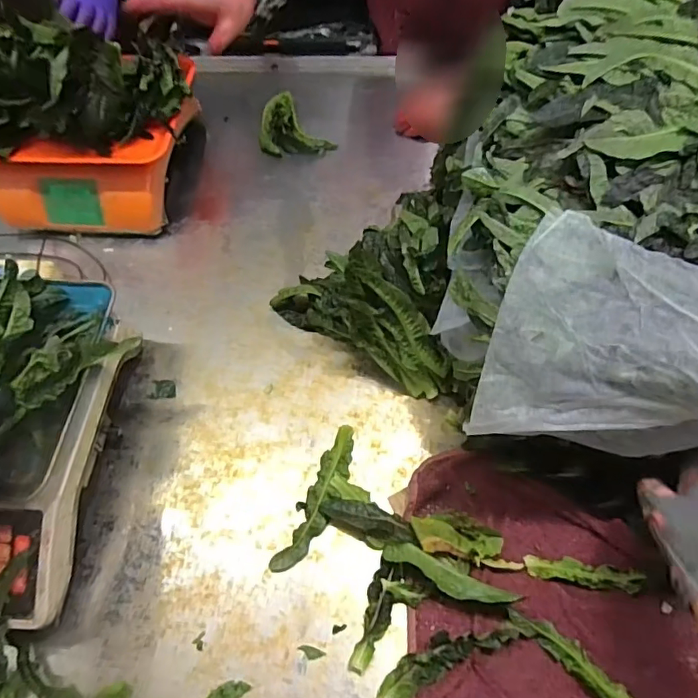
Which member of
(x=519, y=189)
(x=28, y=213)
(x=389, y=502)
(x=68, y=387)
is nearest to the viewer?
(x=519, y=189)

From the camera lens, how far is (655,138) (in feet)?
1.303

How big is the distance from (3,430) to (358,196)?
0.539 metres

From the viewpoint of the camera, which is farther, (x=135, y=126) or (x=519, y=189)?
(x=135, y=126)

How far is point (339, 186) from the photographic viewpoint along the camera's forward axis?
77.3 centimetres

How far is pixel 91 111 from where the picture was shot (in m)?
0.598

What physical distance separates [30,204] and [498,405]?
664 mm

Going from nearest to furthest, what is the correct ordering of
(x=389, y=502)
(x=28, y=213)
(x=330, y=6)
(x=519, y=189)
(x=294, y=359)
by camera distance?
1. (x=519, y=189)
2. (x=389, y=502)
3. (x=294, y=359)
4. (x=28, y=213)
5. (x=330, y=6)

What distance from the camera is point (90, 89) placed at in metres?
0.588

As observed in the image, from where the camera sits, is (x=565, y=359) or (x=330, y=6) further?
(x=330, y=6)

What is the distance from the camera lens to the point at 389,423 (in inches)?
22.65

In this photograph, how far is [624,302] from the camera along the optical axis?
14.81 inches

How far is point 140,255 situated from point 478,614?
608 millimetres

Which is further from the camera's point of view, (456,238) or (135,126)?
(135,126)

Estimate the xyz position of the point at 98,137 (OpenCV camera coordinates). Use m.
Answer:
(-0.308, -0.260, 0.625)

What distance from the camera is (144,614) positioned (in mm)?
481

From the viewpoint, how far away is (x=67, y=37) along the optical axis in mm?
578

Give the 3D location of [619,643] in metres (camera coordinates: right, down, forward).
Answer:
(0.241, 0.262, 0.452)

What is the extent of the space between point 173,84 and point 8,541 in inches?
22.15

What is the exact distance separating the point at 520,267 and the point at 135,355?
0.447m

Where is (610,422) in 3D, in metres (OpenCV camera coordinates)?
(0.206, 0.058, 0.401)

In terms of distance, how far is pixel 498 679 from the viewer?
1.453ft

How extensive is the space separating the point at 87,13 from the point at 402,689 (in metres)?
0.962
